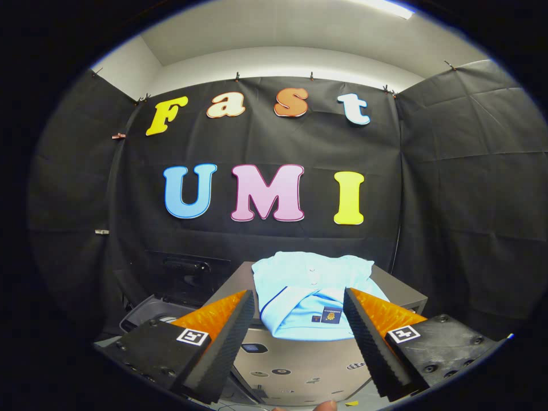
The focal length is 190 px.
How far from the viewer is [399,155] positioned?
3.047ft

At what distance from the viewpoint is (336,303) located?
237 millimetres

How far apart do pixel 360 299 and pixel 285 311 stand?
160mm

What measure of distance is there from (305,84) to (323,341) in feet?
4.68

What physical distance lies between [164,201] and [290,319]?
97.4 centimetres

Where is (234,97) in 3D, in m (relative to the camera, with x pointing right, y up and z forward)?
(-0.286, 0.801, 1.006)

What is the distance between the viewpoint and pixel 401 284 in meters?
0.28

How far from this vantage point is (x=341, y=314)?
0.21 m

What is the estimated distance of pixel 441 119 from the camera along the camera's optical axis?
1.996 ft

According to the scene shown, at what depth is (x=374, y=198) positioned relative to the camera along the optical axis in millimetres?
919

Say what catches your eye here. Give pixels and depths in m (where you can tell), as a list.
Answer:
- washing machine (157, 311)
- folded light-blue shirt (309, 297): 0.259 m

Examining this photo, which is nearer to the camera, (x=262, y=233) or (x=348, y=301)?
(x=348, y=301)

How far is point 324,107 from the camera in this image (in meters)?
0.98

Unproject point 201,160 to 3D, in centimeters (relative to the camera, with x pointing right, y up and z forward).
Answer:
(-40.8, 28.6, 95.7)

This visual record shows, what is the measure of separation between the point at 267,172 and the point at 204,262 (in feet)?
1.94

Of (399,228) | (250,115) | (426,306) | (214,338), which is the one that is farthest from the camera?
(250,115)

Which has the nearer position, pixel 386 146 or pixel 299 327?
pixel 299 327

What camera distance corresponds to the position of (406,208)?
2.856ft
